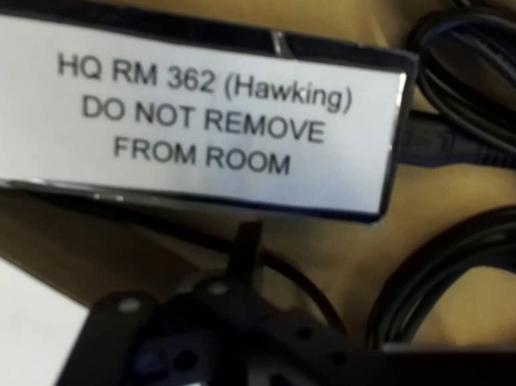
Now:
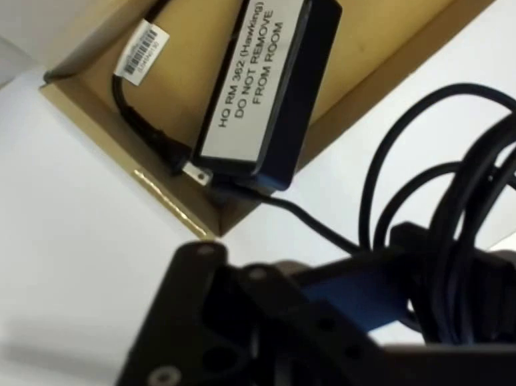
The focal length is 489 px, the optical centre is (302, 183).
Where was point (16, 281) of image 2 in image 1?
out of view
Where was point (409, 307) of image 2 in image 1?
moved
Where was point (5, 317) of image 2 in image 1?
out of view
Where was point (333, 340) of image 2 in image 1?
on the gripper
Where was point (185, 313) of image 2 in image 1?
on the gripper
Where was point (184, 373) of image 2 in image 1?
on the gripper
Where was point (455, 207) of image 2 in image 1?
moved
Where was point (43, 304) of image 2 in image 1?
out of view
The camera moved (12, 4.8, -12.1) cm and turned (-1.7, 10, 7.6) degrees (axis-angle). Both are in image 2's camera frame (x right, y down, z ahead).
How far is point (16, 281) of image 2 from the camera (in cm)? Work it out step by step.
In image 1: out of view, so can't triangulate
Depth by eye: about 31.4 cm
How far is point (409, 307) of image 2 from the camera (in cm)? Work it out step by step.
In image 1: it moved, so can't triangulate
Depth by eye: about 14.6 cm
